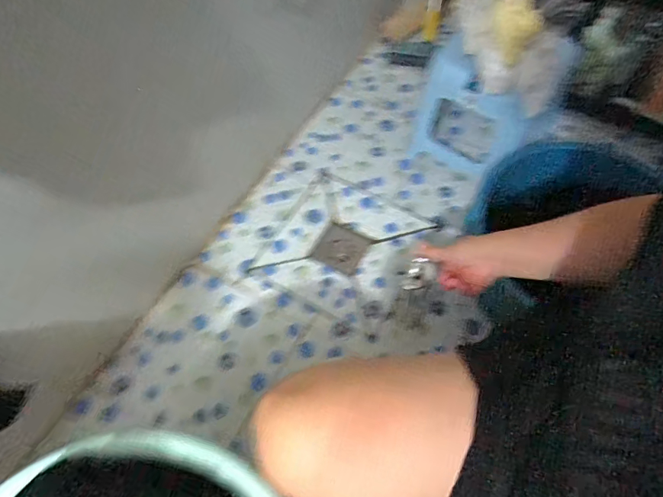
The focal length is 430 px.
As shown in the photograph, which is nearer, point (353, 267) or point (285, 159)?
point (353, 267)

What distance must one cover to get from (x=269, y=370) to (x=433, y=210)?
49.3cm

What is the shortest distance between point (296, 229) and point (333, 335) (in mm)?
253

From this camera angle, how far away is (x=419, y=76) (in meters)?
1.116

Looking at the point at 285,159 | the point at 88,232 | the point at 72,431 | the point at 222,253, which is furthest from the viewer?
the point at 285,159

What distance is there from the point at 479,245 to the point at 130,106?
0.664 meters

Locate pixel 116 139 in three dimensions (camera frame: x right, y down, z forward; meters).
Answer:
(-0.397, -0.202, 0.803)

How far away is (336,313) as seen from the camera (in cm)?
85.5

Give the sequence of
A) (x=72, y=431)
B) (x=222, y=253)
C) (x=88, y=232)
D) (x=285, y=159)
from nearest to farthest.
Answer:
(x=72, y=431) < (x=88, y=232) < (x=222, y=253) < (x=285, y=159)

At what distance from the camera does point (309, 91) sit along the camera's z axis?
1.060m

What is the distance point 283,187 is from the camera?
40.15 inches

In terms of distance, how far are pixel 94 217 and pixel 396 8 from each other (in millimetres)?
858

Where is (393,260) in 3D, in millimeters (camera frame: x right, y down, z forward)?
(131, 25, 904)

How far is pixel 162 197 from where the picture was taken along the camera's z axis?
0.880 meters

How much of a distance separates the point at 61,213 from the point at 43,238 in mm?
54

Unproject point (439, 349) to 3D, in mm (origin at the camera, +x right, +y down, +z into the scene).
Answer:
(206, 192, 810)

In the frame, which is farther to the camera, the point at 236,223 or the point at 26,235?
the point at 236,223

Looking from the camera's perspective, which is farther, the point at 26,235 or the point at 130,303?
the point at 130,303

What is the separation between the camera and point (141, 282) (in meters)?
0.867

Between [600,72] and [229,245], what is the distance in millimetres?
901

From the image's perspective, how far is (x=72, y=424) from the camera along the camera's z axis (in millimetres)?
725

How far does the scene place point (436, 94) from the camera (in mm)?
826

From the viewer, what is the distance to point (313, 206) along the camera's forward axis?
3.203 feet
